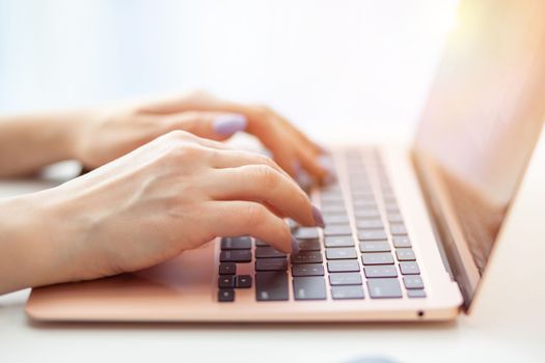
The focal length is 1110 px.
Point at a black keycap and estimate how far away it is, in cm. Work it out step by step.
Position in the image: (309, 287)
Endpoints: (294, 287), (325, 288)
Span in the image = √((325 - 294)² + (288 - 287)²) = 31 px
Real span ≈ 1.6 cm
Distance from the camera = focal length × real span / span in the image = 1110 × 1.6 / 31 = 57.3 cm
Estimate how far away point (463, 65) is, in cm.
70.8
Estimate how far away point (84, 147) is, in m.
0.713
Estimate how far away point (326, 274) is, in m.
0.586
